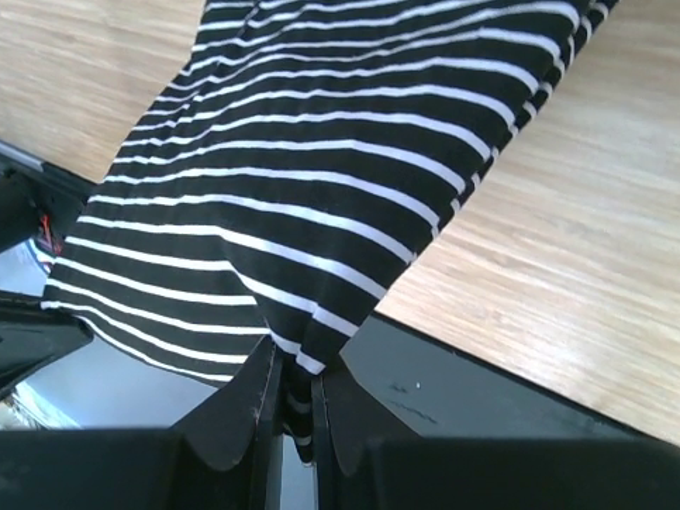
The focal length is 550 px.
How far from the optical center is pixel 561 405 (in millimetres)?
282

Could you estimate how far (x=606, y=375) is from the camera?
0.263 metres

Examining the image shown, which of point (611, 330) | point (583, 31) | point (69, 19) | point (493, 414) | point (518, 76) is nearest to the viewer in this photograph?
point (518, 76)

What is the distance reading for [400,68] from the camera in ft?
0.548

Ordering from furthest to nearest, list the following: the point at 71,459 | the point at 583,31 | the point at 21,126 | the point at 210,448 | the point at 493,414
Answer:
the point at 21,126 > the point at 493,414 > the point at 583,31 > the point at 210,448 > the point at 71,459

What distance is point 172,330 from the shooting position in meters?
0.177

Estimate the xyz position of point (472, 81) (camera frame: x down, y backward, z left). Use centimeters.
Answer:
(-4.7, -15.3, -3.6)

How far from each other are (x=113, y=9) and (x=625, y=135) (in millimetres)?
288

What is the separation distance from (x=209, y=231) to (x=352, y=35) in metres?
0.084

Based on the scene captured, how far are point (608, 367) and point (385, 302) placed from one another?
4.64 inches

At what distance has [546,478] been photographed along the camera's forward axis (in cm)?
3.3

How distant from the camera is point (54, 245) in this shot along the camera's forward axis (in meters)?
0.511

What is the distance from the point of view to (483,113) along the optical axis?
0.147 m

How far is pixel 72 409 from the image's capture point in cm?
76.6

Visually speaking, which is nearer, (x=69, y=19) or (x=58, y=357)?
(x=58, y=357)

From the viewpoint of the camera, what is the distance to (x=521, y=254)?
0.841 feet

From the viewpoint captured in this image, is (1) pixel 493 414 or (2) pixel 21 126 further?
(2) pixel 21 126

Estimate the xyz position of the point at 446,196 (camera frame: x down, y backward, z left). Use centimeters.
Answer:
(-1.5, -14.0, -2.6)

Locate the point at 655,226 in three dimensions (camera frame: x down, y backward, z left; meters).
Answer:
(-0.011, -0.218, -0.121)

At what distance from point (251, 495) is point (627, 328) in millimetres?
221

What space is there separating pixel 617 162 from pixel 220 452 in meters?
0.200

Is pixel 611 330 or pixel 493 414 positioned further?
pixel 493 414

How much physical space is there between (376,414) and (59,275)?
19.0cm
